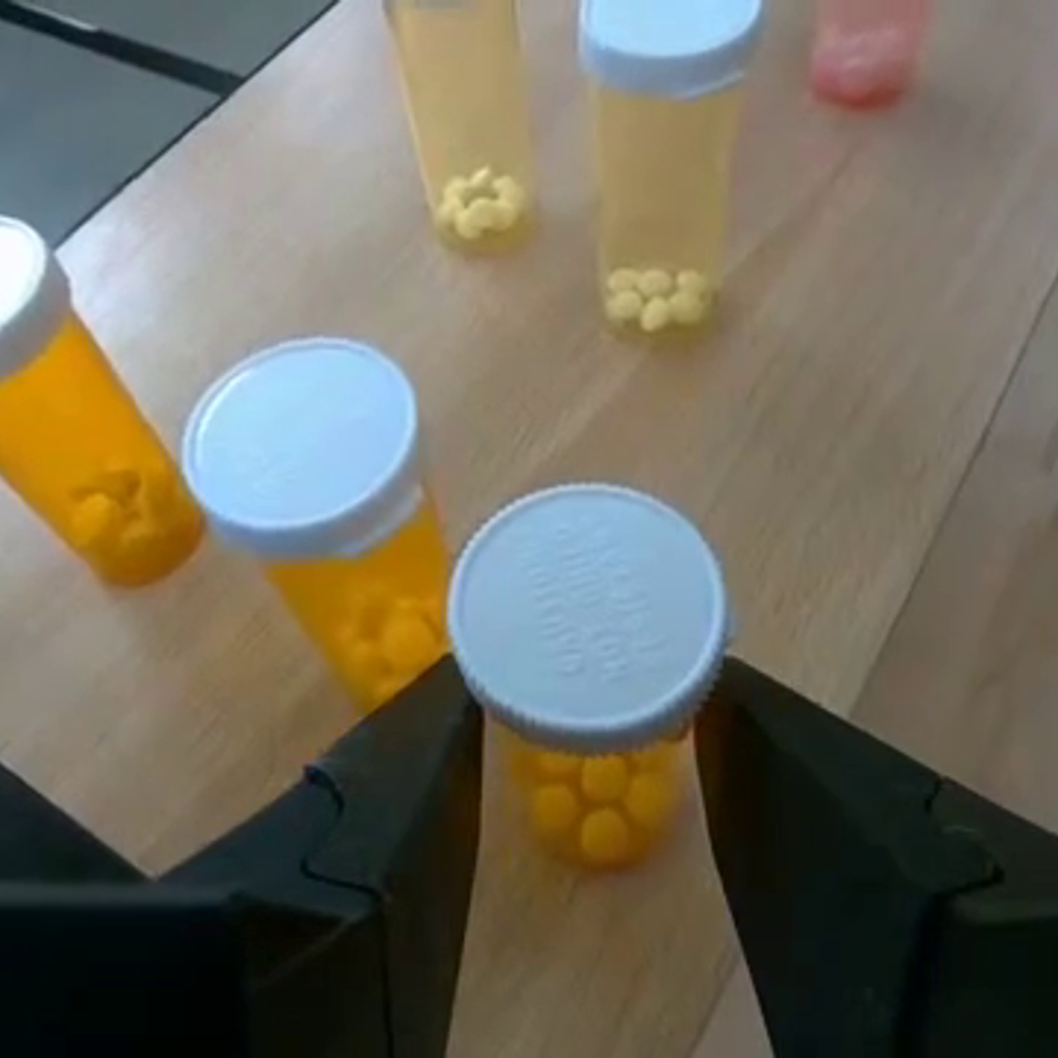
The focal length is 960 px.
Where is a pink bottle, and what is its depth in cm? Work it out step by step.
Position in the image: (868, 45)
Edge pixels: (812, 54), (918, 54)
Apparent span = 918 - 812 = 106 px
True span ≈ 2.2 cm
Depth = focal length · true span / apparent span = 960 · 2.2 / 106 = 19.9 cm
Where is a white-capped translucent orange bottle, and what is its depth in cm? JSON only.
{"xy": [665, 48], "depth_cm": 13.2}
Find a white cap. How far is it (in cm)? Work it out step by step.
Position in the image: (586, 603)
Edge pixels: (448, 620), (727, 620)
Apparent span = 727 - 448 = 279 px
True span ≈ 2.5 cm
Depth = focal length · true span / apparent span = 960 · 2.5 / 279 = 8.6 cm
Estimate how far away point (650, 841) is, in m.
0.134
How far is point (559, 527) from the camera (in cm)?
9.0
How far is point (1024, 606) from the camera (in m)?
0.300
